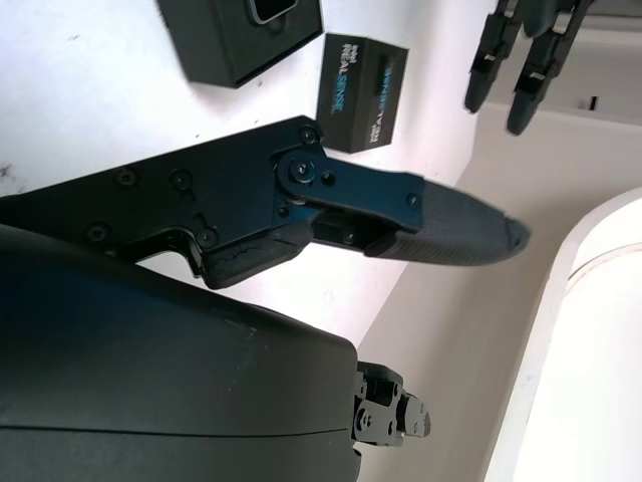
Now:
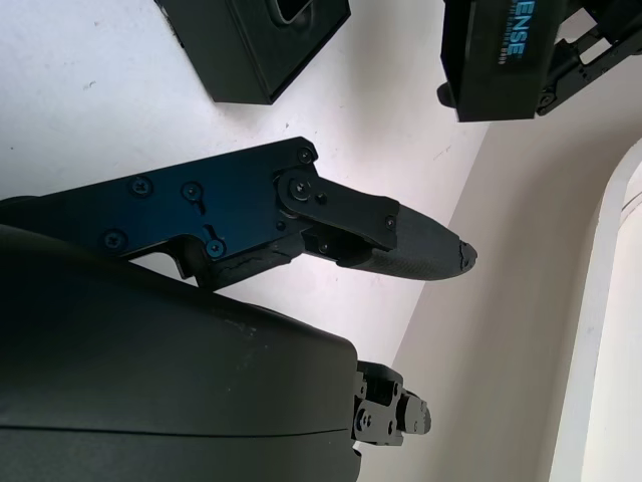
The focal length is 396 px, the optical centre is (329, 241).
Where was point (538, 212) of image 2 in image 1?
[498, 264]
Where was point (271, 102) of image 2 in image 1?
[237, 87]
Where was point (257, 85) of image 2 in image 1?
[226, 69]
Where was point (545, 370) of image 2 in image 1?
[485, 416]
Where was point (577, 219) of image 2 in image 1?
[533, 276]
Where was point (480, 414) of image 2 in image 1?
[418, 452]
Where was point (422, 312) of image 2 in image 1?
[376, 344]
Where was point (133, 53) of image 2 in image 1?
[120, 20]
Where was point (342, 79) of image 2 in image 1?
[316, 94]
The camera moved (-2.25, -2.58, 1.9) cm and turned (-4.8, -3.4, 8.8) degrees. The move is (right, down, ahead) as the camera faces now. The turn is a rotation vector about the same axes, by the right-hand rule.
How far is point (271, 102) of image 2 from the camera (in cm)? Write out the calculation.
Match in image 1: (237, 87)
Lens distortion: small
With the camera's turn undone = (237, 87) rotated by (4.8, 3.4, -8.8) degrees = (233, 65)
Parallax in x = 233 - 271 = -38 px
Pixels from centre = 233 - 329 = -96 px
Depth = (focal length * move right - pixels from centre * move ahead) / parallax = (396 * (-2.25) - (-96) * 1.9) / (-38) = (-891 - (-182.4)) / (-38) = -708.6 / (-38) = 18.6 cm
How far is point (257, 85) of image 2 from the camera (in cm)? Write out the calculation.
Match in image 1: (226, 69)
Lens distortion: small
With the camera's turn undone = (226, 69) rotated by (4.8, 3.4, -8.8) degrees = (219, 48)
Parallax in x = 219 - 257 = -38 px
Pixels from centre = 219 - 329 = -110 px
Depth = (focal length * move right - pixels from centre * move ahead) / parallax = (396 * (-2.25) - (-110) * 1.9) / (-38) = (-891 - (-209)) / (-38) = -682 / (-38) = 17.9 cm
